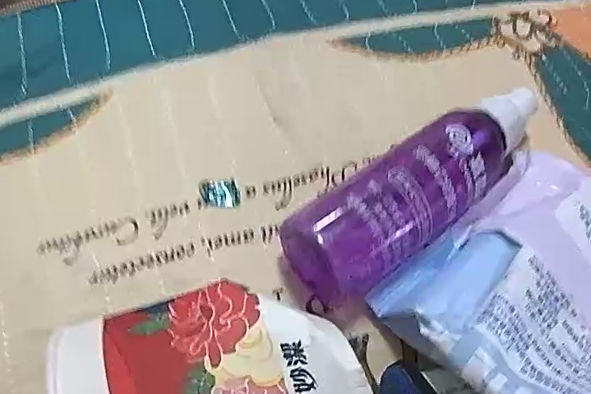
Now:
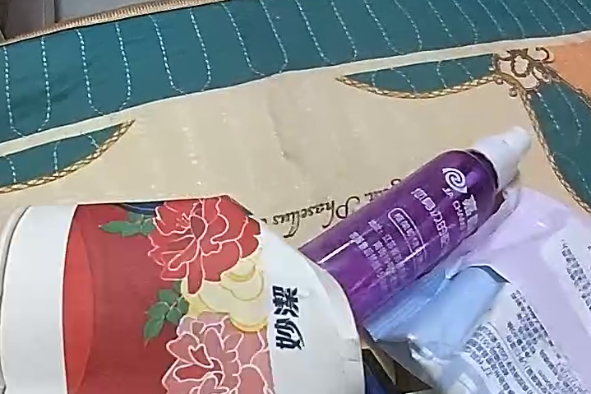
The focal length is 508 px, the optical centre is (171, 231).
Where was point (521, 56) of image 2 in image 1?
[522, 19]
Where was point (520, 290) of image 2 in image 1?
[538, 255]
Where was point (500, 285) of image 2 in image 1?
[515, 250]
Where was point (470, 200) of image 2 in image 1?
[477, 160]
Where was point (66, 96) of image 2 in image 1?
[43, 70]
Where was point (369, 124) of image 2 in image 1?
[364, 88]
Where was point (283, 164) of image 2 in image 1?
[272, 131]
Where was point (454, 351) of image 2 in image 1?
[467, 324]
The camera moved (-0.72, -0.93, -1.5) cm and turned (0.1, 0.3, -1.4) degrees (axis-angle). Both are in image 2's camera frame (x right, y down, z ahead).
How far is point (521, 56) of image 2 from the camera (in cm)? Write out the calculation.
In image 1: (522, 19)
Lens distortion: too large to triangulate
Estimated depth ≈ 21.2 cm
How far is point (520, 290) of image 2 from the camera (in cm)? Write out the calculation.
In image 1: (538, 255)
Lens distortion: too large to triangulate
Estimated depth ≈ 13.5 cm
